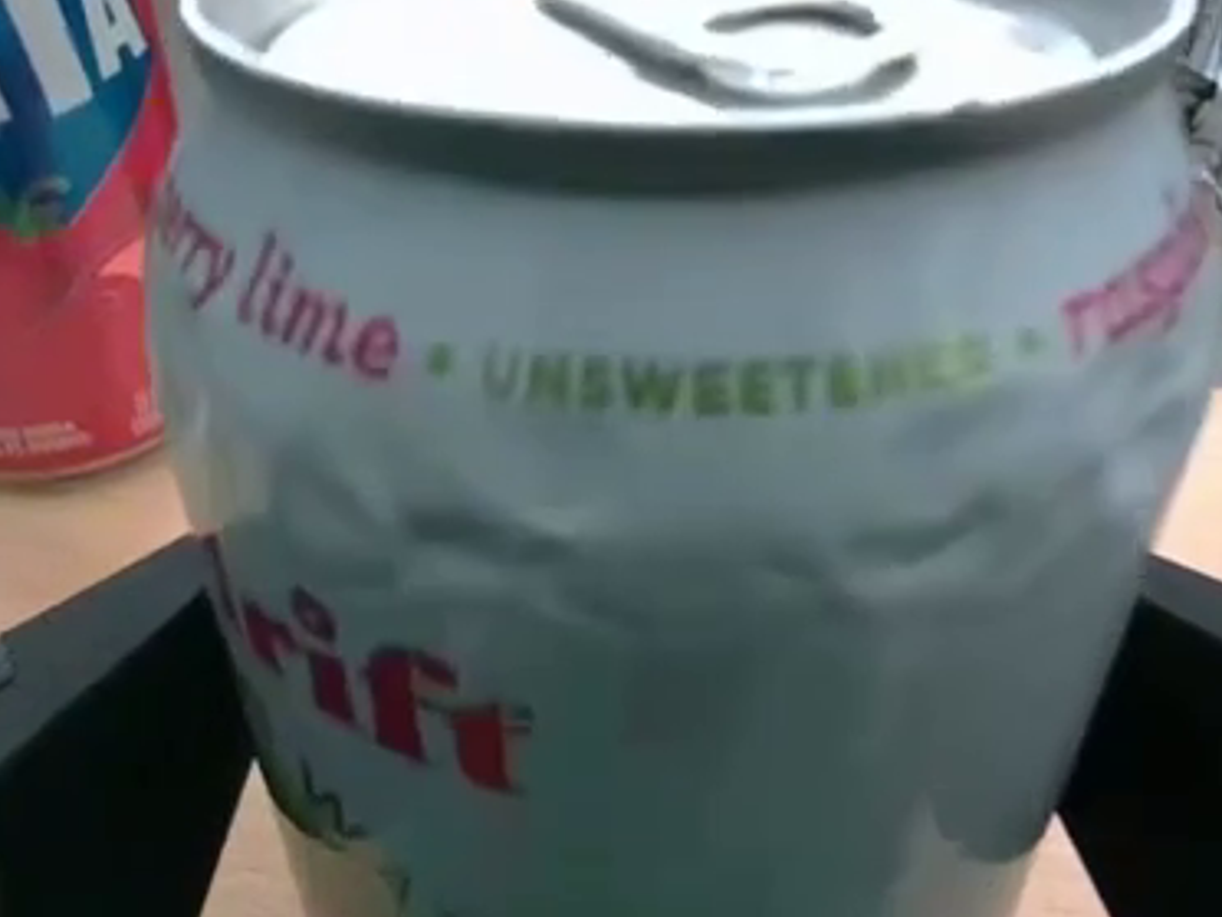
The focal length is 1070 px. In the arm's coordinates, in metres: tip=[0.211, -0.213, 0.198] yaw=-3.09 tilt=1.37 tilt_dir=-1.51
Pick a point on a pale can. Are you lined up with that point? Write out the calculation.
Pale can: at (694, 415)
Spot straight below the gripper: (655, 555)
Gap right in the image ≈ -0.001 m
Gap up in the image ≈ -0.041 m (as if seen from straight overhead; perspective puts the point's pixel above the landing spot)
Image right, in the arm's axes = (cos(yaw), sin(yaw)) = (cos(-3.09), sin(-3.09)) = (-0.999, -0.052)
Image up, in the arm's axes = (-sin(yaw), cos(yaw)) = (0.052, -0.999)
Move = gap right · image right + gap up · image up = -0.001 · (-0.999, -0.052) + (-0.041) · (0.052, -0.999) = (-0.001, 0.041) m
Target = tip + move = (0.211, -0.213) + (-0.001, 0.041) = (0.210, -0.172) m
Length of the move = √((-0.001)² + 0.041²) = 0.041 m
Lined up (within 0.02 m)? 0.041 ≥ 0.02, so no
